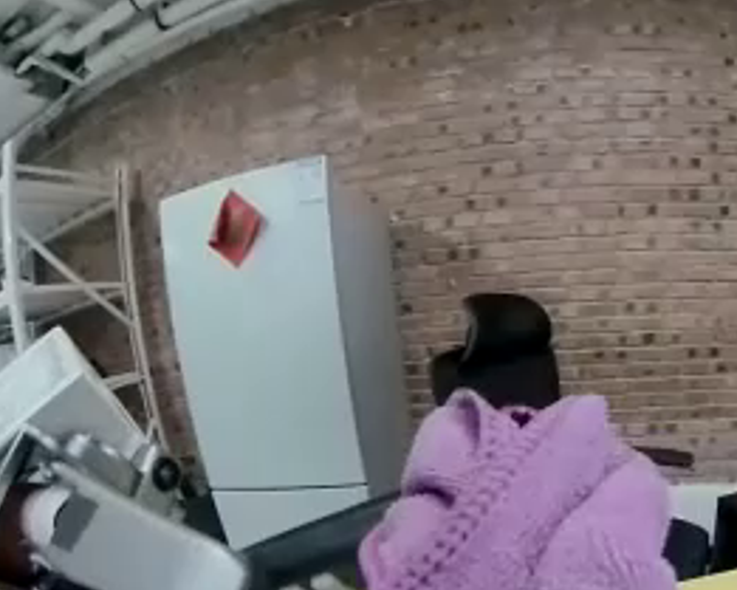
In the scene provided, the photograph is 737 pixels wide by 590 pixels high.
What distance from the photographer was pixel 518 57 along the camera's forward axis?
4.909 feet

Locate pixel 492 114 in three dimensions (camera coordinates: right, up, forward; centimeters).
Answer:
(40.3, 66.3, 152.4)

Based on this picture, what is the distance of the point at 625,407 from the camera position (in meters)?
1.299

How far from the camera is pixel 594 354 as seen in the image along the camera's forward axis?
135.4cm

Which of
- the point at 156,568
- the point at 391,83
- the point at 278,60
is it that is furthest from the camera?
the point at 278,60

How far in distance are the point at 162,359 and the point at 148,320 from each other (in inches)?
7.83

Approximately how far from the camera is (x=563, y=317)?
140.4 centimetres

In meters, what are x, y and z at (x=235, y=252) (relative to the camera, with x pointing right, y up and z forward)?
(-0.335, 0.112, 1.167)

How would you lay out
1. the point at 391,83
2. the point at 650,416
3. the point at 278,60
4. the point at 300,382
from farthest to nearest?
the point at 278,60
the point at 391,83
the point at 650,416
the point at 300,382

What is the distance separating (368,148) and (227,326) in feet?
2.902

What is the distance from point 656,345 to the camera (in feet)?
4.153

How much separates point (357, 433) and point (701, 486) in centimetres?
131.4

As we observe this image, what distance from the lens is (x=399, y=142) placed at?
5.427 feet

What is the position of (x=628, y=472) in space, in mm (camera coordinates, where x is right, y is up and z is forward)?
(55, -37, 75)

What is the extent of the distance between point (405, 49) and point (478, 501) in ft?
6.126

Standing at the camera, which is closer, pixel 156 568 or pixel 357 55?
pixel 156 568

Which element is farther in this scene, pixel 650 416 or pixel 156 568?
pixel 650 416

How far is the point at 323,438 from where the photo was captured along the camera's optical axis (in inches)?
42.80

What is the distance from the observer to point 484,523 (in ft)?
0.234

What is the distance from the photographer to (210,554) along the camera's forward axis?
11.1cm

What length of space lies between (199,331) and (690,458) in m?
1.393

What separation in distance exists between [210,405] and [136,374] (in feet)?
3.390

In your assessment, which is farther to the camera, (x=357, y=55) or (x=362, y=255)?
(x=357, y=55)
